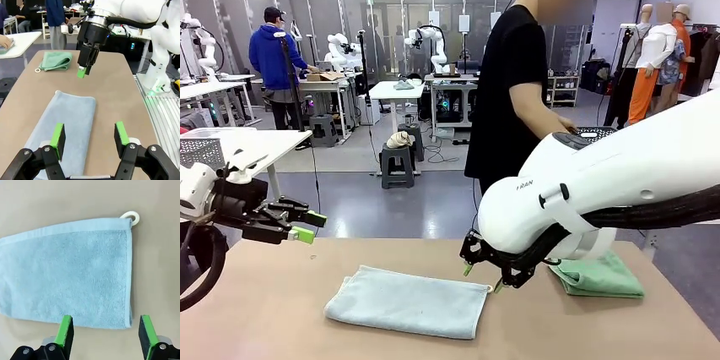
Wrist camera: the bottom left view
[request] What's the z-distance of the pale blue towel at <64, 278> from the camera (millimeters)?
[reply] about 301 millimeters
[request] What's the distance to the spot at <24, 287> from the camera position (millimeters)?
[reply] about 360 millimeters
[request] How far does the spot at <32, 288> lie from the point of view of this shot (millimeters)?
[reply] about 348 millimeters
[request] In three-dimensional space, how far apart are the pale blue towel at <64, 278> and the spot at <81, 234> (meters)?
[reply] about 0.087 meters
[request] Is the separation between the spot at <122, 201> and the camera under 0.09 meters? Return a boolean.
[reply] false
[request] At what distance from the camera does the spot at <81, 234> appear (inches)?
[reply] about 10.5 inches
